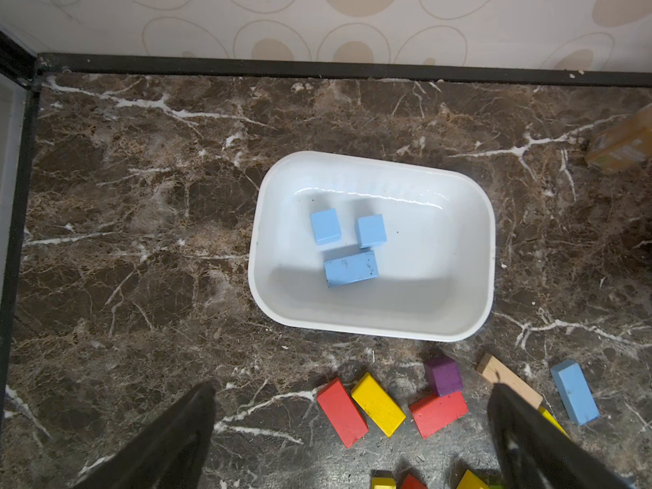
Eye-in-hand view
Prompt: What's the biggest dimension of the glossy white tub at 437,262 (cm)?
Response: 25 centimetres

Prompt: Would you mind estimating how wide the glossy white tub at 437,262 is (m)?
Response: 0.16 metres

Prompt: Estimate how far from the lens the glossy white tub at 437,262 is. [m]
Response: 0.34 metres

